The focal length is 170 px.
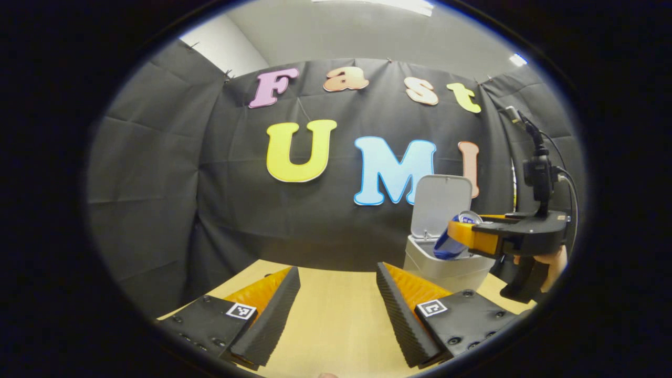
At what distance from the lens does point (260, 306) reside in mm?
73

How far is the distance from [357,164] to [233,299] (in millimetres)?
719

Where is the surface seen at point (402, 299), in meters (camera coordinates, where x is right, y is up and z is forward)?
(0.042, -0.074, 0.079)

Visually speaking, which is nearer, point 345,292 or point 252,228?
point 345,292

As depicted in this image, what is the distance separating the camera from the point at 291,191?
2.510 feet

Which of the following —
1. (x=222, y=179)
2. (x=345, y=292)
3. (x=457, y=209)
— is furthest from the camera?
(x=222, y=179)

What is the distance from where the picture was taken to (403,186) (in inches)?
27.75

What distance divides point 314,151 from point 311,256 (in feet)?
1.859

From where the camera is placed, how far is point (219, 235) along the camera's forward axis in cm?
82.6

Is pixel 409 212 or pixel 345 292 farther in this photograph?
pixel 409 212

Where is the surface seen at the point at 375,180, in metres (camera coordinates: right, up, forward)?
(0.178, 0.072, 0.723)

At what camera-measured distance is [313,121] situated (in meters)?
0.763

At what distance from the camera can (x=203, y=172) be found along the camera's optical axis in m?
0.837

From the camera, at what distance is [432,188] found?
44.5 centimetres

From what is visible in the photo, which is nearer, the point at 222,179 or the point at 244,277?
the point at 244,277

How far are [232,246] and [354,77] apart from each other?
52.11 inches

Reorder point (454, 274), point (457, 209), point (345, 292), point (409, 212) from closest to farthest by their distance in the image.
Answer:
point (454, 274) → point (457, 209) → point (345, 292) → point (409, 212)

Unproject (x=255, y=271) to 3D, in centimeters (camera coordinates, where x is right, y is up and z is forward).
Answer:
(-38.3, -42.2, 66.8)

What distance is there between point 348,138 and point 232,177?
2.162 feet

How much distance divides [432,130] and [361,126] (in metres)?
0.373

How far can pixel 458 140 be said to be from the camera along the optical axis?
26.44 inches

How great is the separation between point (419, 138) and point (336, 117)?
423 millimetres

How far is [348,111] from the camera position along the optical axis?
0.746 metres
